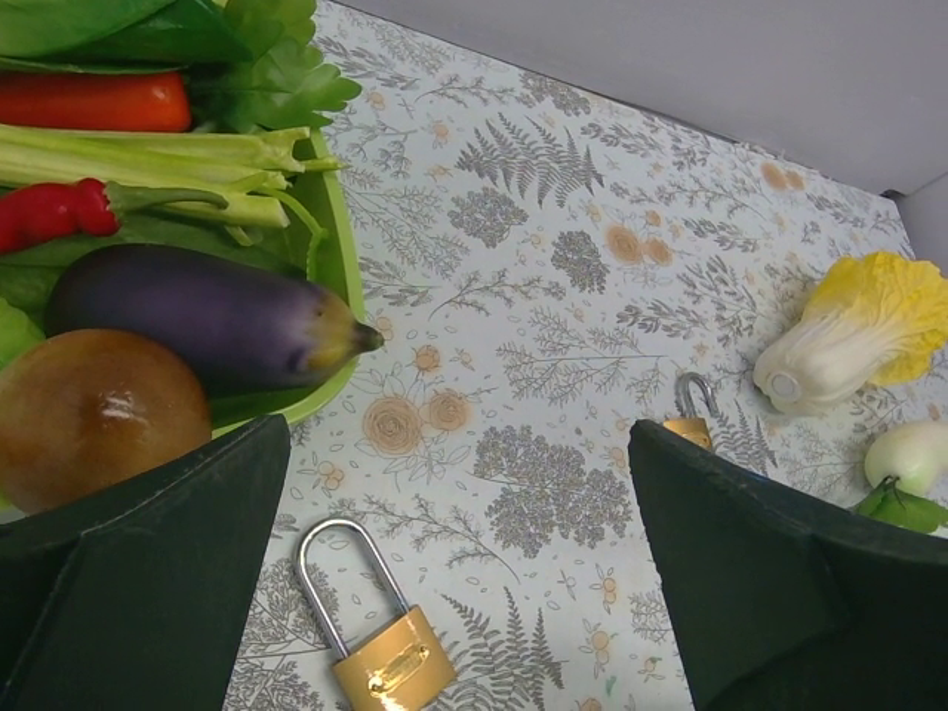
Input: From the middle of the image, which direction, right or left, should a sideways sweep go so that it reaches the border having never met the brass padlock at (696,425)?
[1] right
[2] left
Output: 2
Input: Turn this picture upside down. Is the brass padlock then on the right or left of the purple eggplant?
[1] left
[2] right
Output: 1
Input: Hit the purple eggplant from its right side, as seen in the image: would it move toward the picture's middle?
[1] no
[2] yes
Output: 1
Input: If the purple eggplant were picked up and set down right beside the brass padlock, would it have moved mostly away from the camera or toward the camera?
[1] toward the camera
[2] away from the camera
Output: 2
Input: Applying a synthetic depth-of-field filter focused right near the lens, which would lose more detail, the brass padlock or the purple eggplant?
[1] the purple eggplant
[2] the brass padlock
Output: 2
